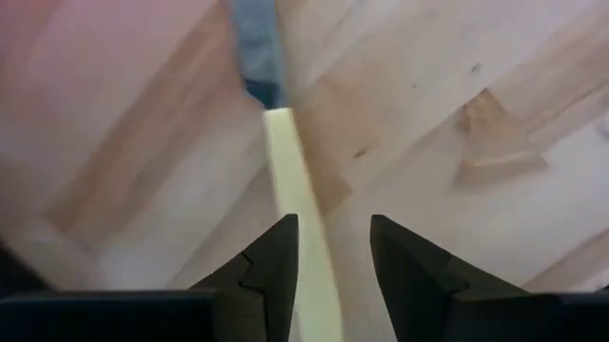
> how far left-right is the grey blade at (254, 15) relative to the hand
left: 3.0 centimetres
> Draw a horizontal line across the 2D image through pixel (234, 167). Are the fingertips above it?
no
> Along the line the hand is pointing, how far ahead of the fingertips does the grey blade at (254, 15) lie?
2.9 centimetres
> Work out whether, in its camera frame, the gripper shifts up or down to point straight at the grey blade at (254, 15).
up
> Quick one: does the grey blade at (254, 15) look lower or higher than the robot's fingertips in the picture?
higher
